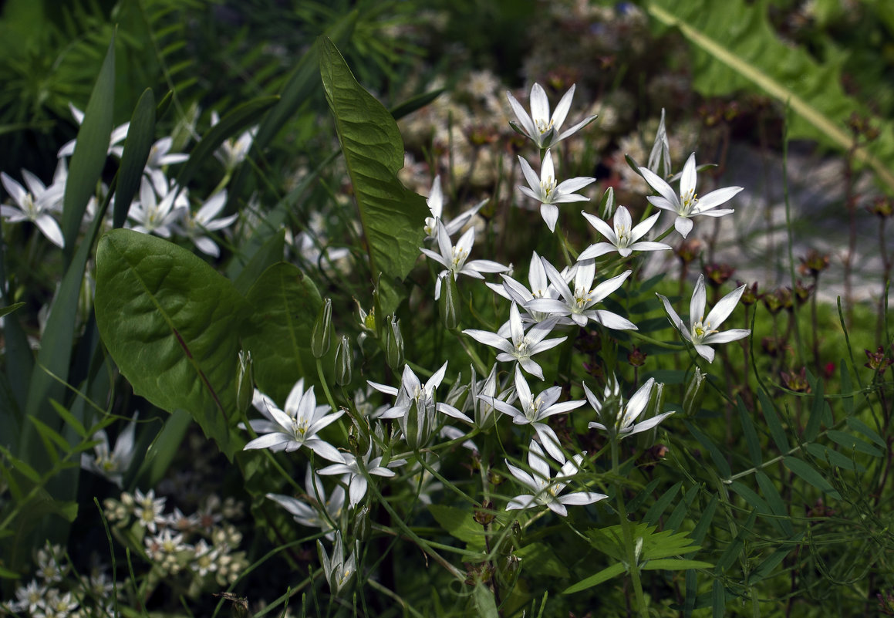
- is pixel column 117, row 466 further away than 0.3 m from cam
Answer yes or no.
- yes
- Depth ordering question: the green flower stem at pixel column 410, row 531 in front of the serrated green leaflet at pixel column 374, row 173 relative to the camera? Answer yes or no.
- yes
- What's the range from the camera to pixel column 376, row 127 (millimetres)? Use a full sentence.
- Seen from the camera, pixel column 376, row 127 lies at a depth of 470 mm.
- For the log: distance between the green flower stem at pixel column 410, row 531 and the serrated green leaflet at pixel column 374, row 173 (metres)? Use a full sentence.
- The green flower stem at pixel column 410, row 531 and the serrated green leaflet at pixel column 374, row 173 sit about 0.155 m from each other.
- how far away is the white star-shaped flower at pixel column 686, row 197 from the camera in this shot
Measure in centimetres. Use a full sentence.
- The white star-shaped flower at pixel column 686, row 197 has a depth from the camera of 45.7 cm.
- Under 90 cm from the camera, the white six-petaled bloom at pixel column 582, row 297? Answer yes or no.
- yes
